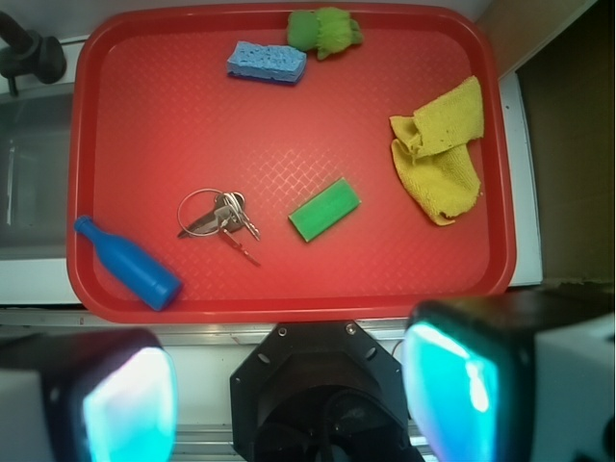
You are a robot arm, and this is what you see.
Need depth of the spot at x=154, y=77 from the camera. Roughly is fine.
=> Maybe 30 cm.
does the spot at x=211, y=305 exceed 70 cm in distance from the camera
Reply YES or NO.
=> NO
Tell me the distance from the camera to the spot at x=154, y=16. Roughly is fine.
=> Roughly 29 cm.
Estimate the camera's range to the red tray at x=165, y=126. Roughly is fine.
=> 30 cm from the camera.
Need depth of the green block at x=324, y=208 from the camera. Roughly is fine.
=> 28 cm from the camera.
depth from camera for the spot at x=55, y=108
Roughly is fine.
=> 30 cm, roughly.
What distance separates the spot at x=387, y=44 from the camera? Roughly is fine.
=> 31 cm.
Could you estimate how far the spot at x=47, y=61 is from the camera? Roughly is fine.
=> It's about 28 cm away.
